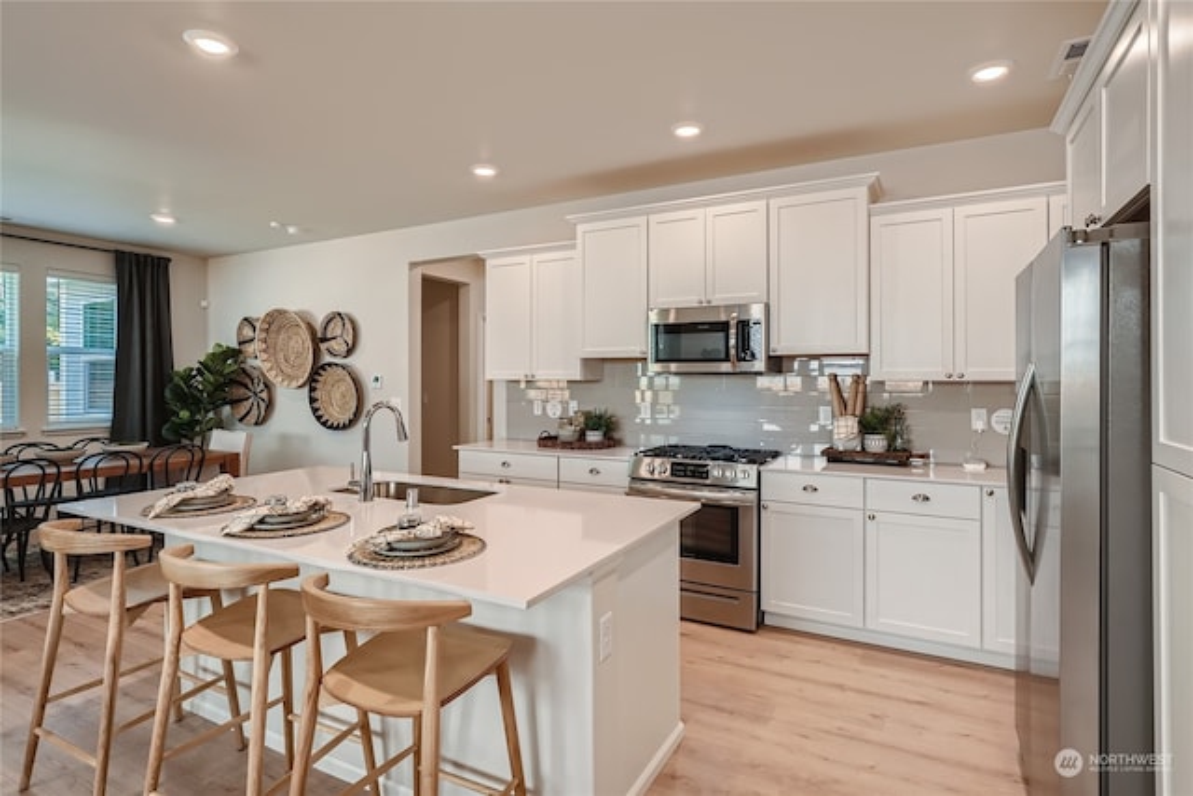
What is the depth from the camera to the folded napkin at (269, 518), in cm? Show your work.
Edges: (225, 524), (328, 513)
Physical size parallel to the image plane ≈ 34.1 cm
Apparent size = √((328 − 225)² + (524 − 513)²) = 104 px
Focal length ≈ 640 px
Distance from the camera = focal length × physical size ÷ apparent size = 640 × 34.1 ÷ 104 = 209.8 cm
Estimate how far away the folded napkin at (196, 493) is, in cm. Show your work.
Edges: (147, 511), (235, 483)
Physical size parallel to the image plane ≈ 34.0 cm
Apparent size = √((235 − 147)² + (511 − 483)²) = 92 px
Distance from the camera = focal length × physical size ÷ apparent size = 640 × 34.0 ÷ 92 = 236.5 cm
